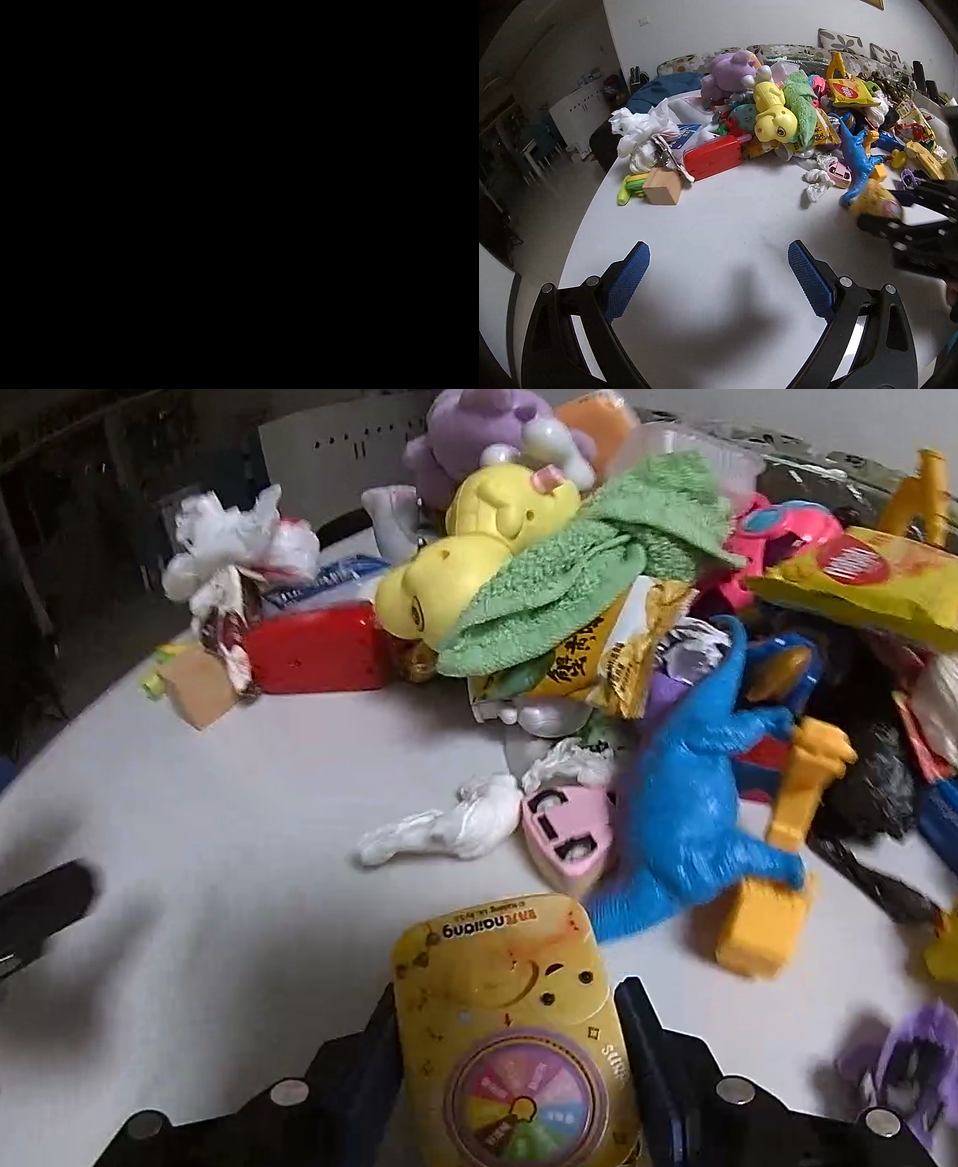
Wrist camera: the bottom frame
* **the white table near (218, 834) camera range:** 18.8 cm
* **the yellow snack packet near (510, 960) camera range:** 9.8 cm
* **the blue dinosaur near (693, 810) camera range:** 12.1 cm
